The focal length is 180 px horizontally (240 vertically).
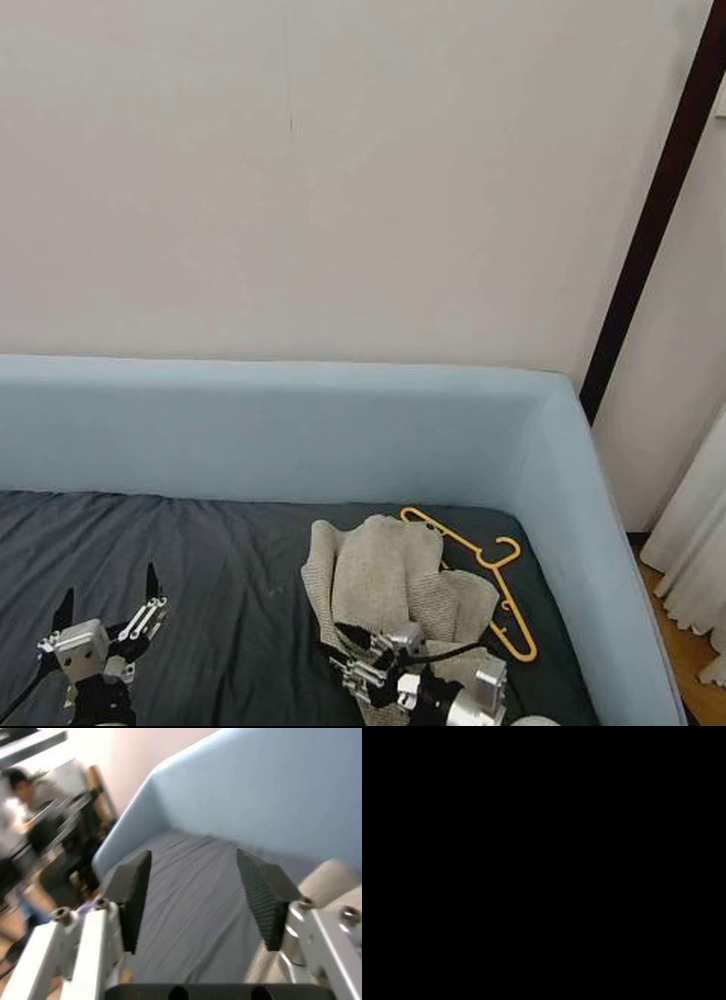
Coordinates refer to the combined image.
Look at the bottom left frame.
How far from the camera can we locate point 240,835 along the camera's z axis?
0.839 m

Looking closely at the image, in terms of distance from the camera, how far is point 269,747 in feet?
1.892

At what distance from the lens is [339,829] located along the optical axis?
0.499m

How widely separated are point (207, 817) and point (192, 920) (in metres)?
0.560

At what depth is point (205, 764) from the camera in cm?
85.6

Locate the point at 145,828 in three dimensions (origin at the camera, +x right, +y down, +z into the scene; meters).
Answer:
(-0.264, -0.216, 1.420)

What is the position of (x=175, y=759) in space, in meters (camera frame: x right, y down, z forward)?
(-0.024, -0.454, 1.056)

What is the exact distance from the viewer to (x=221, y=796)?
0.843 m

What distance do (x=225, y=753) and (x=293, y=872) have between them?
42.4 centimetres

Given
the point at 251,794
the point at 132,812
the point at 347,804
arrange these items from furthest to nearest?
the point at 132,812 > the point at 251,794 > the point at 347,804

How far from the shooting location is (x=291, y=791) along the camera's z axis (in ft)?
1.874

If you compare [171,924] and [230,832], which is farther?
[230,832]

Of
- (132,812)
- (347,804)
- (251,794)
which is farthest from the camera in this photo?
(132,812)

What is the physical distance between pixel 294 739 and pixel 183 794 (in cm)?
67.3

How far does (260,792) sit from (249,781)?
0.055m

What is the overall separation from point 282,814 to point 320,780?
14.0 centimetres

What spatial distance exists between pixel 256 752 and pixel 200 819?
481mm

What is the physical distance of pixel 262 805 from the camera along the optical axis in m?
0.679

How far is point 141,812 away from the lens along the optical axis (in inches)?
54.52

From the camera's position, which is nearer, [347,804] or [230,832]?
[347,804]

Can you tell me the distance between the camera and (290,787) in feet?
1.867

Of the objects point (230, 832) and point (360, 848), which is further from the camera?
point (230, 832)

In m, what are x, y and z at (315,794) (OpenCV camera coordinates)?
(0.388, -0.151, 0.518)
